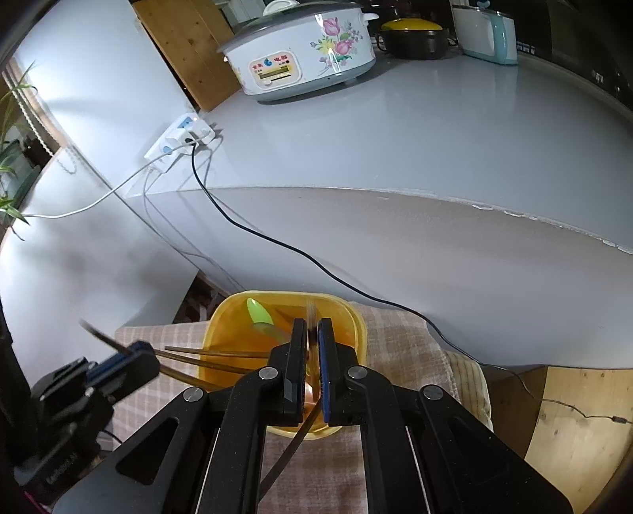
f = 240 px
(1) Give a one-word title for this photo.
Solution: Kitchen
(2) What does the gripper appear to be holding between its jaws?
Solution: a brown stick-like utensil
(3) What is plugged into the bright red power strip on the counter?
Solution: The power strip is white, not red, and it has cords plugged into it.
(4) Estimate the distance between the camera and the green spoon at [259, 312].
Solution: 22.1 cm.
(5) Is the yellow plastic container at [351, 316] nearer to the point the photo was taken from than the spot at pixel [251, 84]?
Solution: Yes.
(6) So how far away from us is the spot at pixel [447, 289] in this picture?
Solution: 23.4 cm.
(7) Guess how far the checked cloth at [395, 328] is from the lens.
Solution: 30.0 cm.
